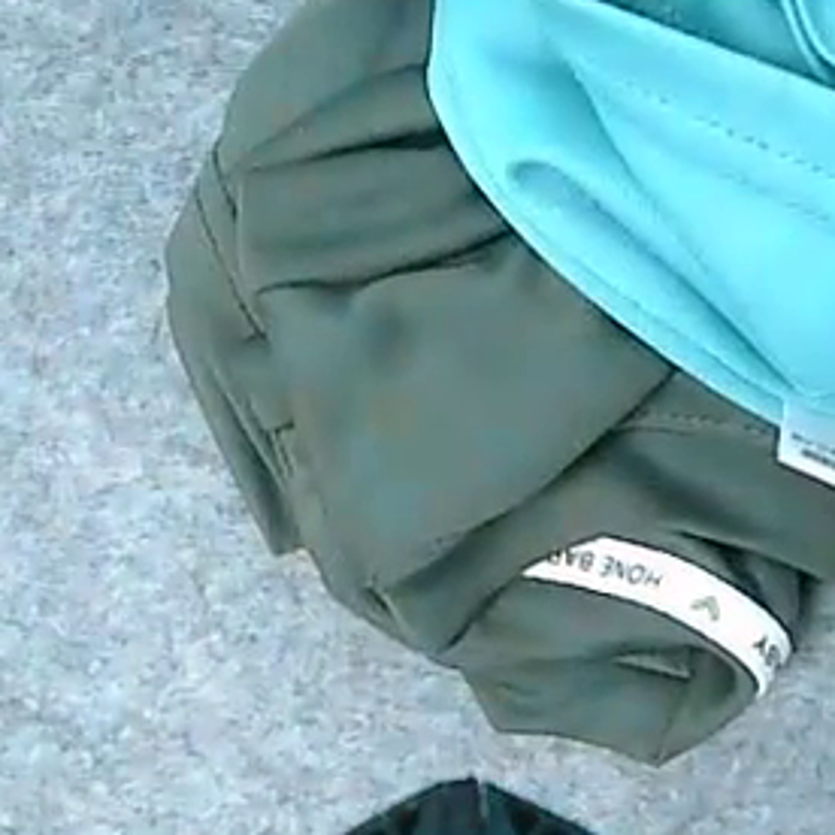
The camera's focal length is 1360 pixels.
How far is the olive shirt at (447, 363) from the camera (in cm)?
24.7
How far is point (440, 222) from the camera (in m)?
0.223
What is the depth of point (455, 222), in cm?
22.3
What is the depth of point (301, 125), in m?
0.228
